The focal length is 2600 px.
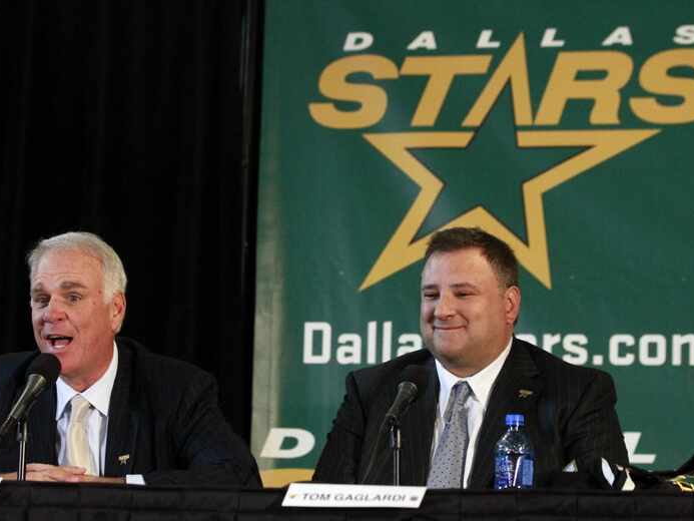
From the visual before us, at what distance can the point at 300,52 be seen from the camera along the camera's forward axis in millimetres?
10071

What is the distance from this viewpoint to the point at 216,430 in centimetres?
773

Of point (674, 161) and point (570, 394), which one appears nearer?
point (570, 394)

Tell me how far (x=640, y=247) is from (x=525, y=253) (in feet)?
1.43

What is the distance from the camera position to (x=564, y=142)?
9.72m

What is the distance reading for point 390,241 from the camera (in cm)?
986

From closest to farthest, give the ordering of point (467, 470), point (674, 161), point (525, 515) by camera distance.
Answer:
point (525, 515) → point (467, 470) → point (674, 161)

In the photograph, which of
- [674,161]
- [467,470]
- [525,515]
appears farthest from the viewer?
[674,161]

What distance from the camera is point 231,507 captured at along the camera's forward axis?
497 cm

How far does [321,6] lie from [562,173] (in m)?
1.18

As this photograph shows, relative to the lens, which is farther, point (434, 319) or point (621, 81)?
point (621, 81)

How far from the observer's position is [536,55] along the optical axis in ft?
32.2

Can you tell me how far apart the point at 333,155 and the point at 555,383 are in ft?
8.59

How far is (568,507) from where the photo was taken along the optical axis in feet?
15.9

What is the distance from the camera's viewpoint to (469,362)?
7.57 meters

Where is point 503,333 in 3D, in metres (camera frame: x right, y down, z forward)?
(0.46, 0.21, 7.65)

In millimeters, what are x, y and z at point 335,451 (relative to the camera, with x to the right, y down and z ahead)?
(-32, 557, 7598)

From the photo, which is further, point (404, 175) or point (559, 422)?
point (404, 175)

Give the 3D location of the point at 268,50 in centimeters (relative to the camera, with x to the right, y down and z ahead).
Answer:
(-30, -82, 1010)

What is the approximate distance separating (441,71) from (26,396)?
13.6 feet

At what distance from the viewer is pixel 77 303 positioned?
7.76 meters

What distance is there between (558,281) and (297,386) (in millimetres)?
1072

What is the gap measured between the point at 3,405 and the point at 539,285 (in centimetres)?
265
